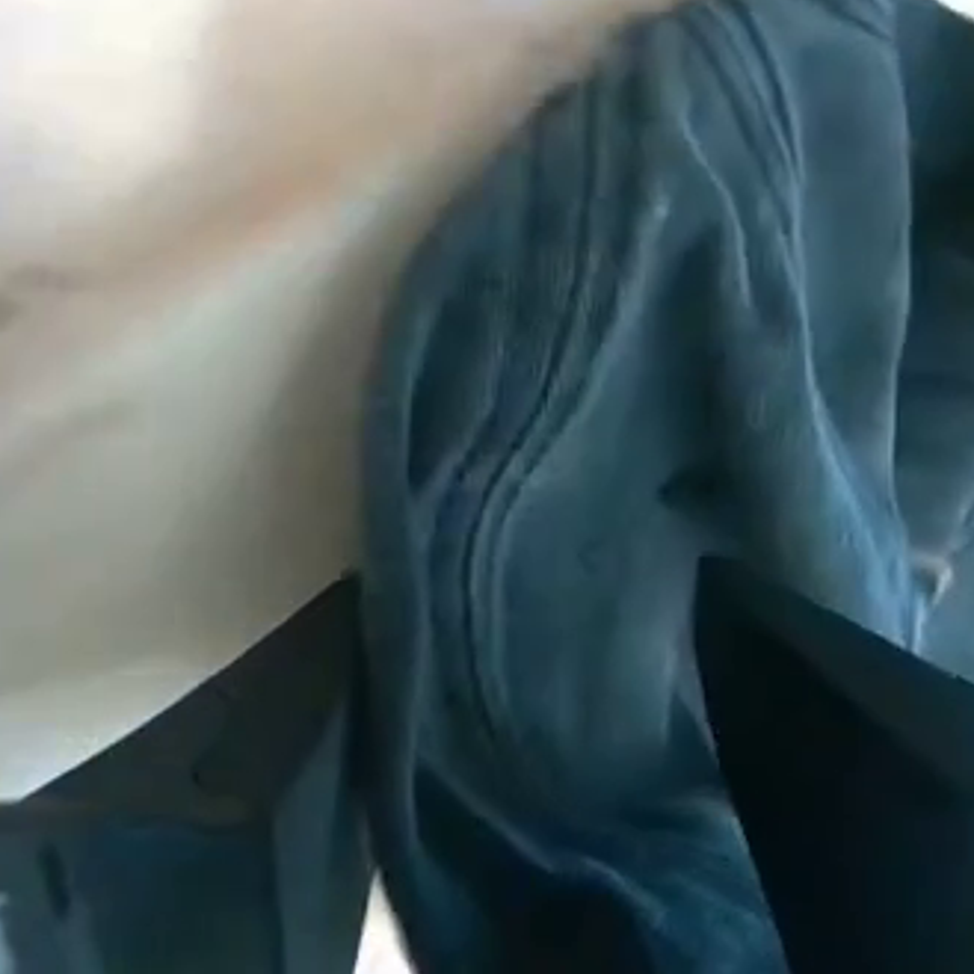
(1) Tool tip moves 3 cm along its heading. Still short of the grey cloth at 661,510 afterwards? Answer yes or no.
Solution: no
